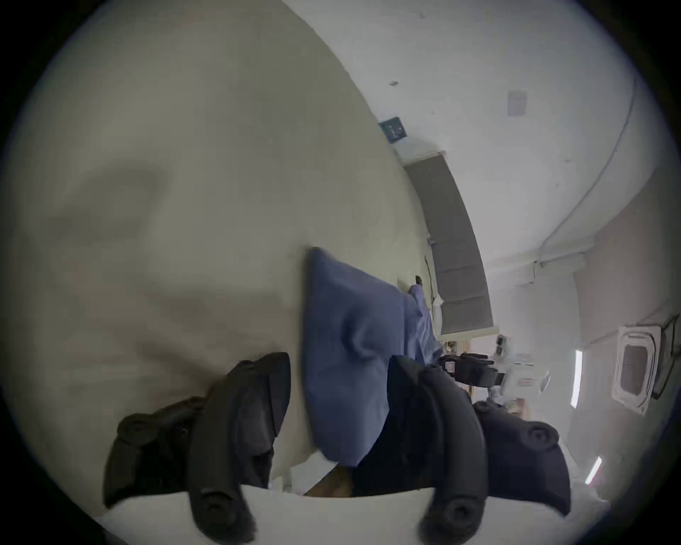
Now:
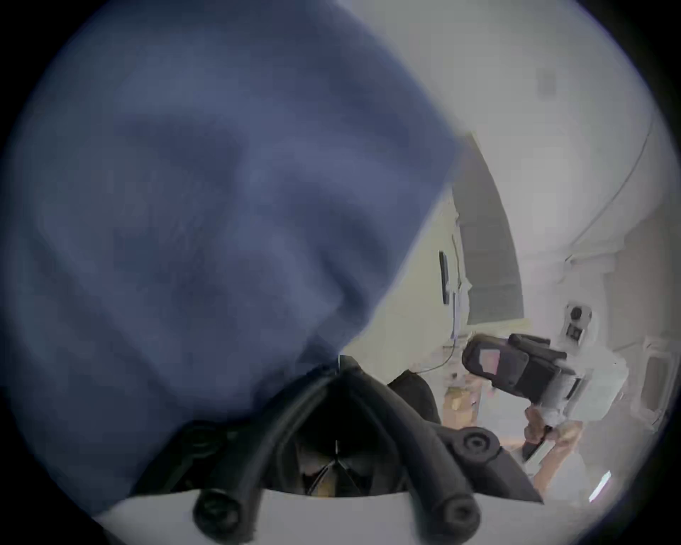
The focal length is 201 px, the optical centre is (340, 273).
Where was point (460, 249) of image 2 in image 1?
[432, 268]
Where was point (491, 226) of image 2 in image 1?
[460, 245]
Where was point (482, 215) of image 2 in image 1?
[452, 235]
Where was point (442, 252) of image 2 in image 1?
[417, 276]
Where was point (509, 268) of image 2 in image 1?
[477, 282]
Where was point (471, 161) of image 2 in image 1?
[443, 184]
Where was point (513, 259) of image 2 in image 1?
[481, 274]
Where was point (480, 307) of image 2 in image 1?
[451, 319]
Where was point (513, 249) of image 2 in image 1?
[481, 265]
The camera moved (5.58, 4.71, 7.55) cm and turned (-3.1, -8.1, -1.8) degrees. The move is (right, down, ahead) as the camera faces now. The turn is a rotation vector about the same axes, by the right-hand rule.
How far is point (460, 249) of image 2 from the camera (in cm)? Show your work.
Same point in image 1: (432, 268)
Lens distortion: too large to triangulate
Depth ≈ 81.3 cm
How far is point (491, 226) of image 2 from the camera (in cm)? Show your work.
Same point in image 1: (460, 245)
Lens distortion: too large to triangulate
Depth ≈ 77.4 cm
